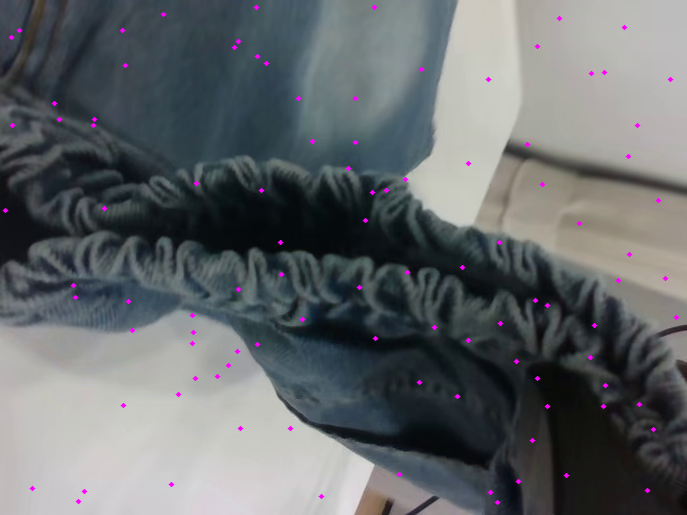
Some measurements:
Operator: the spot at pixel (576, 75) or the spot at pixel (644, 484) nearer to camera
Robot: The spot at pixel (644, 484).
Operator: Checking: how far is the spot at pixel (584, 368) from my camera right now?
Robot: 110 mm.
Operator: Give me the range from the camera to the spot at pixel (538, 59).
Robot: 932 mm.
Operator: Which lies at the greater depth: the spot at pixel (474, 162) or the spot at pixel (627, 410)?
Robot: The spot at pixel (474, 162).
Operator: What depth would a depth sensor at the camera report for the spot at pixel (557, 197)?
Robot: 1258 mm.
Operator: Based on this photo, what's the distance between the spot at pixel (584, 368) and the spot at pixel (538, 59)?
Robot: 906 mm.
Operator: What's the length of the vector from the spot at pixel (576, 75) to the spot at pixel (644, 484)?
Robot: 937 mm.
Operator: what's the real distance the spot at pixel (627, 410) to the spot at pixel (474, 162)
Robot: 696 mm.
